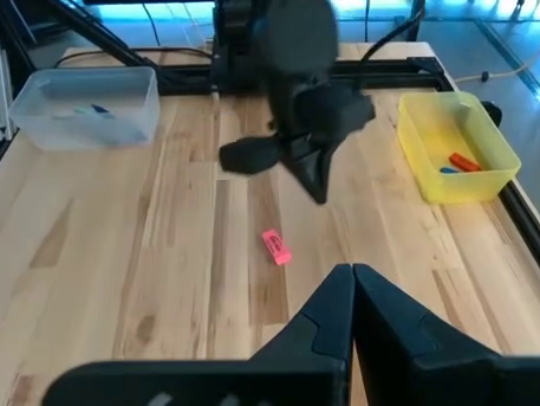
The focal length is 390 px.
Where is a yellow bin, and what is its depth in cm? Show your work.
Pixel: (447, 126)
Endpoints: (409, 162), (495, 126)
Apparent size = sqrt((495 - 409)^2 + (162 - 126)^2) = 93 px
True size: about 14.2 cm
Depth = focal length * true size / apparent size = 390 * 14.2 / 93 = 59.5 cm
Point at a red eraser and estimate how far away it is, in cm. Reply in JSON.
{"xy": [279, 250], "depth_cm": 48.1}
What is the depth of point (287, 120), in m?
0.35
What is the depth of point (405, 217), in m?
0.53
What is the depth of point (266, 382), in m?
0.04
